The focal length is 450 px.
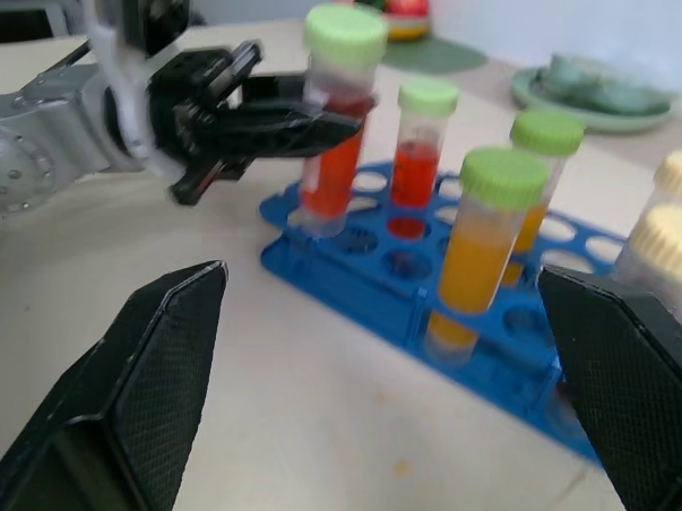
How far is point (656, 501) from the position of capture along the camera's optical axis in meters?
0.063

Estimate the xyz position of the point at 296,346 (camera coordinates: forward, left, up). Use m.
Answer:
(0.252, 0.024, -0.051)

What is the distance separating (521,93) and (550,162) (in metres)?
0.398

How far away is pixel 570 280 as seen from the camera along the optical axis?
0.280ft

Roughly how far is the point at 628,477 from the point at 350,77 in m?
0.176

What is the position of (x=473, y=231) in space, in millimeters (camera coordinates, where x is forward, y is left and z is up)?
(191, -57, 10)

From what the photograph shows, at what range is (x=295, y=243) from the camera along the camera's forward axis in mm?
269

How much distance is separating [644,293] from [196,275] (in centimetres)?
7.9

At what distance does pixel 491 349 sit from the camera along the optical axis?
233mm

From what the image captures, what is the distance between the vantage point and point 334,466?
201 millimetres

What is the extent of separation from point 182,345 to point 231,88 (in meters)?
0.186

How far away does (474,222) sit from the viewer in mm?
189

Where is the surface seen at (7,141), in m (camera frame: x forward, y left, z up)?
(0.221, 0.166, 0.057)

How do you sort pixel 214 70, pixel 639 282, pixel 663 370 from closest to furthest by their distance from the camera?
pixel 663 370 < pixel 639 282 < pixel 214 70

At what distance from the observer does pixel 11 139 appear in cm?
22.2

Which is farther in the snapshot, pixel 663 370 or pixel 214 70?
pixel 214 70

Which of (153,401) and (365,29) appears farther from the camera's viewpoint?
(365,29)

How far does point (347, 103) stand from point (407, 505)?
180 mm

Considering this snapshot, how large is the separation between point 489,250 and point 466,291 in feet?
0.084

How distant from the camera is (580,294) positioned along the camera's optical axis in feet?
0.270

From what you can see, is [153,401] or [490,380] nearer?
[153,401]

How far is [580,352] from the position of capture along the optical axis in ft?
0.271

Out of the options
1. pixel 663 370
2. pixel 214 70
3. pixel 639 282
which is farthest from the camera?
pixel 214 70
